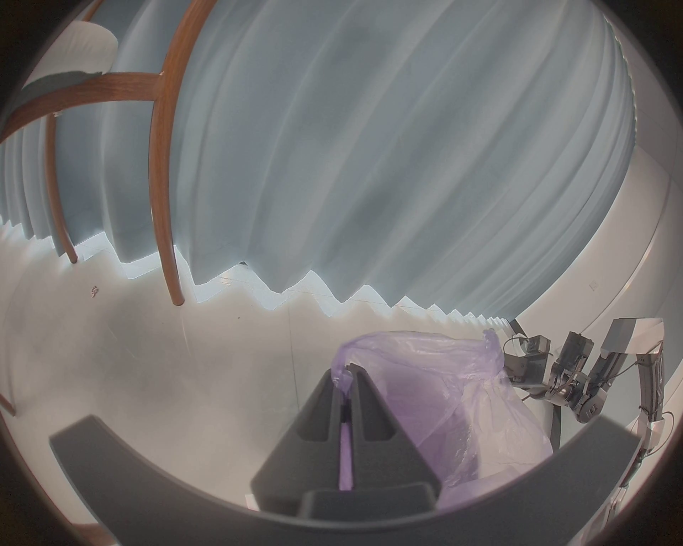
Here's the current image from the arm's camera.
- Looking from the camera, how much further away is the point at (255, 214) than the point at (467, 145), in cm? Say it as you would aloud.
- Eleven centimetres.
- what is distance between the point at (467, 145) and the point at (487, 315)
Report lengths in cm. Say it as you would aloud.
- One hundred twenty-one centimetres.
- How distant is the point at (255, 214) from the point at (493, 268), in cm? Say it as you would aloud.
- Eighty-nine centimetres.
- How far from the camera would you say the point at (417, 312) is, in cm? Say it as you would aloud.
- Seventy-four centimetres.
- Does the camera see the point at (250, 144) from a shorter distance than the point at (410, 244)?
- Yes.
- At what distance from the camera does the point at (493, 268) appear, in cm? Say it as you would aloud.
- Sixty-five centimetres.
